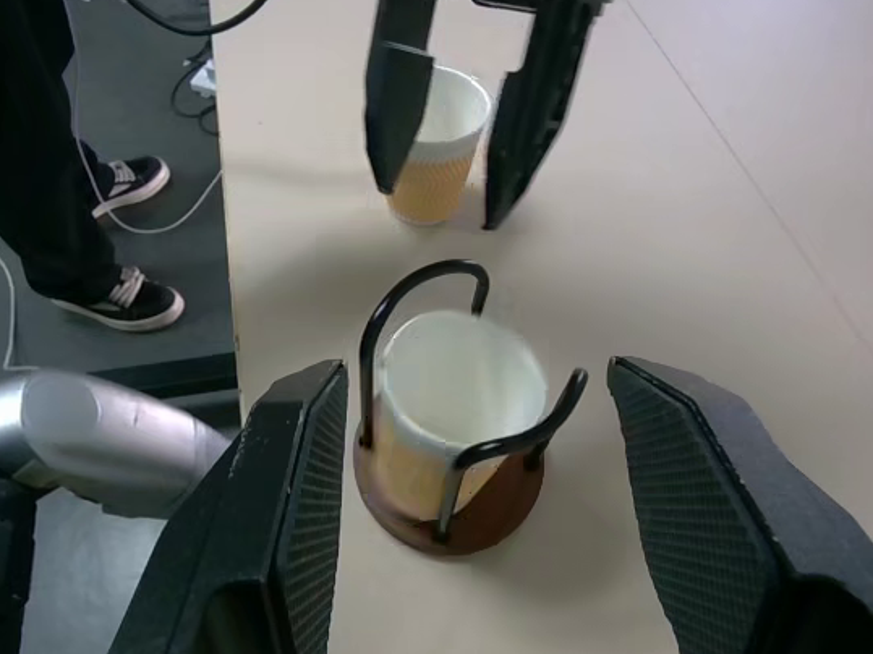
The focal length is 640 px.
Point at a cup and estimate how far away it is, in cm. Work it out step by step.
Position in the image: (431, 182)
Edge pixels: (416, 223), (467, 75)
Size in the image = sqrt((467 - 416)^2 + (223 - 75)^2) = 157 px
Physical size ≈ 10.2 cm
Depth = focal length * physical size / size in the image = 640 * 10.2 / 157 = 41.6 cm
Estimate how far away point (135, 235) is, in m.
1.298
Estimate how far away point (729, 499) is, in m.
0.066
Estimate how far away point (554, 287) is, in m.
0.417
